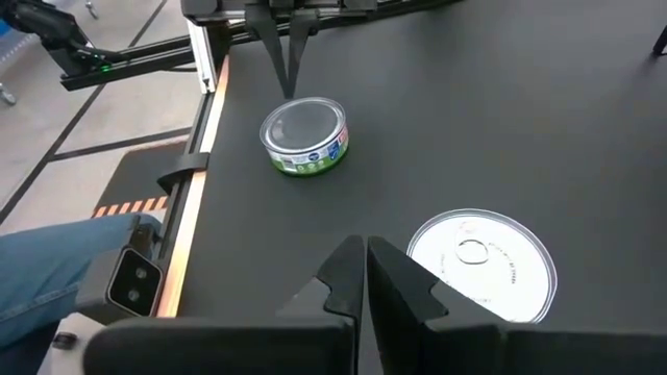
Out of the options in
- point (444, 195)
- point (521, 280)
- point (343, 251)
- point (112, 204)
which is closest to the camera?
point (343, 251)

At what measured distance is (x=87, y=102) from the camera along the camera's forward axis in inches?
99.42

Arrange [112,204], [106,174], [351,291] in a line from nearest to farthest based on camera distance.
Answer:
[351,291] < [112,204] < [106,174]

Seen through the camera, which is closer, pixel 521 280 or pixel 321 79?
pixel 521 280

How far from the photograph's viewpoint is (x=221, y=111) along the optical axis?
439 mm

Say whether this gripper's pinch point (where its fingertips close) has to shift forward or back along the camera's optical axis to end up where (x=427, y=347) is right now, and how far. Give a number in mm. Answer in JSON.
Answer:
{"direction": "back", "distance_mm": 53}

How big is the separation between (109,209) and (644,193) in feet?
6.374

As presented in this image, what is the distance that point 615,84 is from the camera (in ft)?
1.099

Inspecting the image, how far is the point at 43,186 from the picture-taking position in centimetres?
192.8

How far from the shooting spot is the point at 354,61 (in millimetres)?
454

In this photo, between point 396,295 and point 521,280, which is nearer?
point 396,295

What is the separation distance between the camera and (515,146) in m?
0.307

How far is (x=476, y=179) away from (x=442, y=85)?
14.6cm

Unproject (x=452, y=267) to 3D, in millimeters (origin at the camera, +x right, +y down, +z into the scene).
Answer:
(73, 48, 210)

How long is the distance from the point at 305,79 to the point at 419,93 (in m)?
0.154

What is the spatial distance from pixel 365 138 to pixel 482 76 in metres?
0.158

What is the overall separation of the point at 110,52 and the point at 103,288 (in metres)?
0.519

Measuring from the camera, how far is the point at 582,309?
20.9cm

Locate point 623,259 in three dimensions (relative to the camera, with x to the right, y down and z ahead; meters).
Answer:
(0.193, 0.046, 0.224)

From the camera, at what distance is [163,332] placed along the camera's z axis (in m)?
0.035

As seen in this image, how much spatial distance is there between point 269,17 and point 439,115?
193 millimetres

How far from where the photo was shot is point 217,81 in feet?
1.614

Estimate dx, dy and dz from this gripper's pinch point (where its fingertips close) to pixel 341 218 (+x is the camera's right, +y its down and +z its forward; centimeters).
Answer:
(-0.6, 0.5, 18.2)

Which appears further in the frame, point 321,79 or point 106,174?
point 106,174

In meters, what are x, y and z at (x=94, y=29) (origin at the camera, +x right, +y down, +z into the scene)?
(-2.479, -1.651, 3.441)

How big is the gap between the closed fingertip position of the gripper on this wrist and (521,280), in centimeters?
13.4

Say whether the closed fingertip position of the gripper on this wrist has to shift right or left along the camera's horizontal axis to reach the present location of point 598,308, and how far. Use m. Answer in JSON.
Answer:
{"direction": "right", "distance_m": 0.153}
